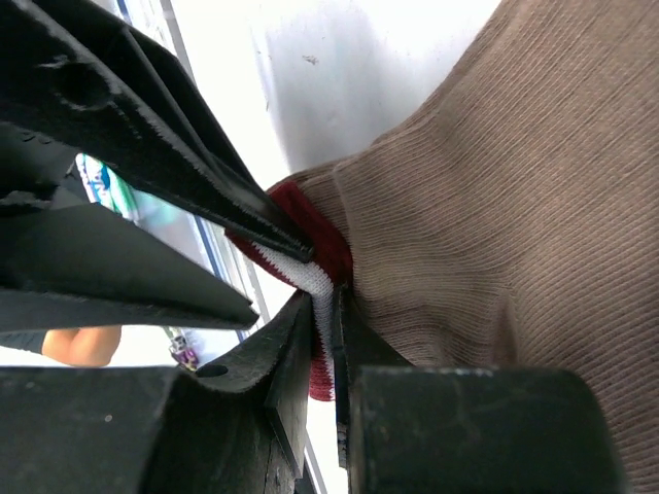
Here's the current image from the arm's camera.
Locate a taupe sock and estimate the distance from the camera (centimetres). (494, 206), 9.0 cm
